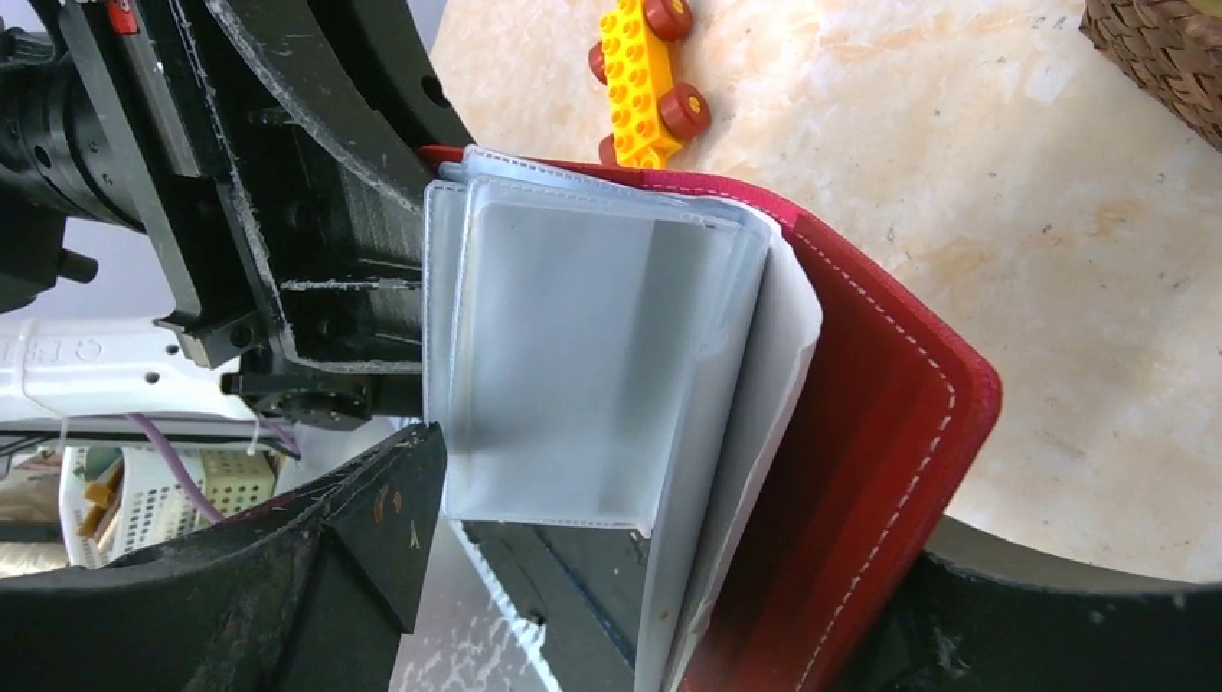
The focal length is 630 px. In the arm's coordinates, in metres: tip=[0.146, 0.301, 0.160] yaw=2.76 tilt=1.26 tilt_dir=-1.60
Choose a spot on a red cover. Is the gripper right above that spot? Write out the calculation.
Red cover: at (901, 392)
Spot straight below the gripper: (594, 436)
Gap right in the picture: about 0.084 m
Gap up in the picture: about -0.003 m
Picture right, in the arm's axes = (cos(yaw), sin(yaw)) = (cos(2.76), sin(2.76)) = (-0.928, 0.372)
Picture up, in the arm's axes = (-sin(yaw), cos(yaw)) = (-0.372, -0.928)
Move = gap right * picture right + gap up * picture up = 0.084 * (-0.928, 0.372) + (-0.003) * (-0.372, -0.928) = (-0.077, 0.034) m
Goal = tip + move = (0.146, 0.301) + (-0.077, 0.034) = (0.069, 0.335) m
Length of the move = sqrt((-0.077)^2 + 0.034^2) = 0.084 m
Lined up (within 0.02 m)? 0.084 >= 0.02, so no
